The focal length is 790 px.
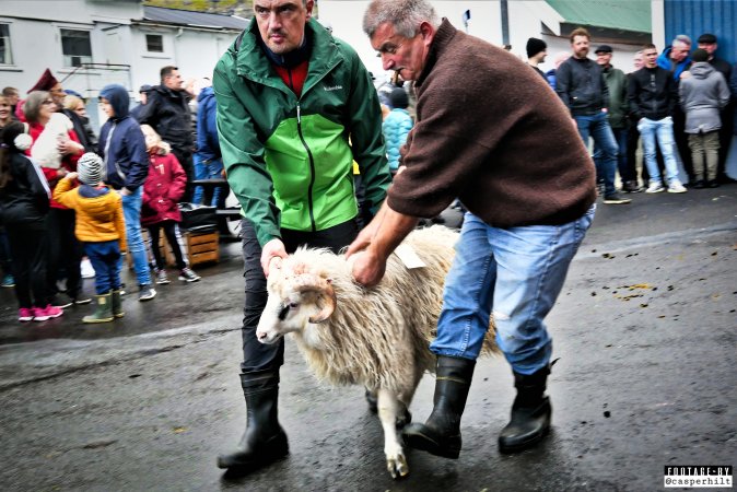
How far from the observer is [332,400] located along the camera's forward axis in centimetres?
486

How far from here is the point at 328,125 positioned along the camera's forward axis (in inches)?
159

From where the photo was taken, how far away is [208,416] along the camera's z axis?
16.0 feet

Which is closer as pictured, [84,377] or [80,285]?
[84,377]

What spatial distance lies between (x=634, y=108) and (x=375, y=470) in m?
10.4

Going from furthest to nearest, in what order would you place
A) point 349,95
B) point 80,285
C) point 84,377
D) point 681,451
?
point 80,285 > point 84,377 > point 349,95 > point 681,451

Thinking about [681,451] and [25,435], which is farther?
[25,435]

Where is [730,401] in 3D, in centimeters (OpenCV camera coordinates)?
(183, 79, 398)

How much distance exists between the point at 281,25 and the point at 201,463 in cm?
228

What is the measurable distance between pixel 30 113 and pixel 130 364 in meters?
4.38

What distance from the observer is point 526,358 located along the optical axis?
12.3ft

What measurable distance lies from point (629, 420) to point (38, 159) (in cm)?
728

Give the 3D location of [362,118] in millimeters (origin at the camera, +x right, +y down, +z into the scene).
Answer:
(-32, -678, 4199)

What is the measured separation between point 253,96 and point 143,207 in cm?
588

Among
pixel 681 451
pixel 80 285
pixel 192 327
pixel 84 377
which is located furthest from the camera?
pixel 80 285

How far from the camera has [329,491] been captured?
3.62 meters

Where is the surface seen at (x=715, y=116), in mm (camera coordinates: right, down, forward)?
(5396, -2014, 12258)

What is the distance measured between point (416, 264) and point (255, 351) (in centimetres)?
94

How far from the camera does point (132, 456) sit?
4.35 meters

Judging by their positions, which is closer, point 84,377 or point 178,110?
point 84,377

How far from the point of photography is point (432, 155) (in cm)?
331

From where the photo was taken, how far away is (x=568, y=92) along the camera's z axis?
37.7 ft

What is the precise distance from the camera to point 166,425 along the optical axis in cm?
479
